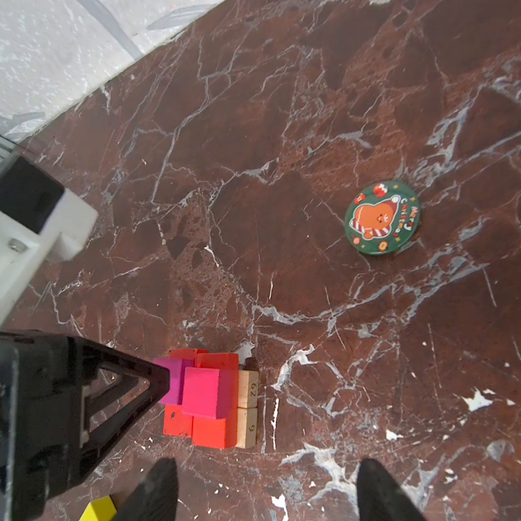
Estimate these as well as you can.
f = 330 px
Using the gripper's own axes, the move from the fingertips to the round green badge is 8.3 centimeters to the right, 3.0 centimeters up and 15.2 centimeters forward.
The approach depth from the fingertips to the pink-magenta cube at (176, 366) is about 12.8 centimeters.
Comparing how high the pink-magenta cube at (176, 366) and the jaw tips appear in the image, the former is higher.
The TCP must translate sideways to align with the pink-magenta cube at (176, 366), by 6.0 centimeters to the left.
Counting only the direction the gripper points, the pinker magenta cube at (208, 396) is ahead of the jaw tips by 10.2 centimeters.
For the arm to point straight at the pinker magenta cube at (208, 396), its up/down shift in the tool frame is 7.1 centimeters down.
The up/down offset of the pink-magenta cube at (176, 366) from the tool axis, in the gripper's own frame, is 6.8 centimeters down.
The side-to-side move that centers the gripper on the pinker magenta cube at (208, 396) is 3.3 centimeters to the left.
